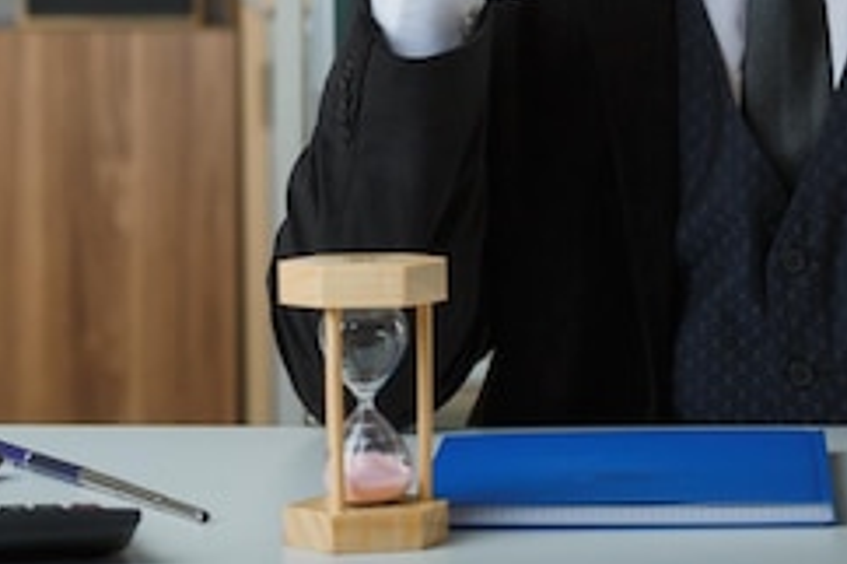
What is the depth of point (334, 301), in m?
1.446
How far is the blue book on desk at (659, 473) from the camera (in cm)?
155.5
